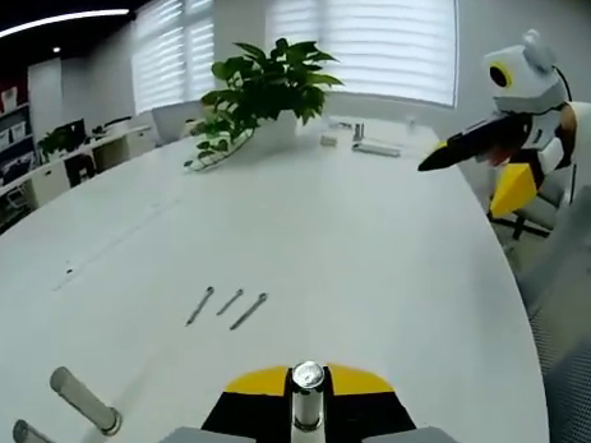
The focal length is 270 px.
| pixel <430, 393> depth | 15.2 cm. |
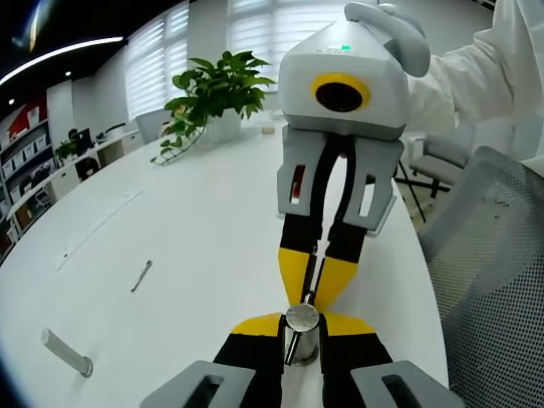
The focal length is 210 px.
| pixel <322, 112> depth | 10.6 cm. |
